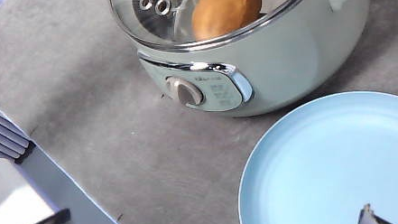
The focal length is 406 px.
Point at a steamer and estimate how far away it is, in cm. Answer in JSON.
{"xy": [282, 44], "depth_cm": 34.1}
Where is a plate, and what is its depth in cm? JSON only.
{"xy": [355, 188], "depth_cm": 36.9}
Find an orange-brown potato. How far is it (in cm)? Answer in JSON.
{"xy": [228, 4], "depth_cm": 39.4}
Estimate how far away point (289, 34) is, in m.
0.334
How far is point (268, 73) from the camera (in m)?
0.362
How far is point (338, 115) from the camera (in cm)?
39.7
